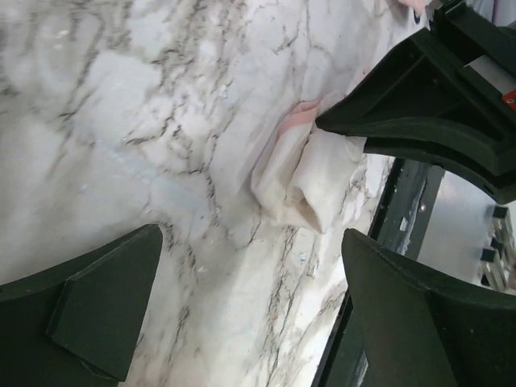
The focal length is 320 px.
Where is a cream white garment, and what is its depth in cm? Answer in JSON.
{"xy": [307, 164], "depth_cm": 19.1}
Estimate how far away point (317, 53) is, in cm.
22.9
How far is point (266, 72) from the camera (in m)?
0.197
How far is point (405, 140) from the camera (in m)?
0.196
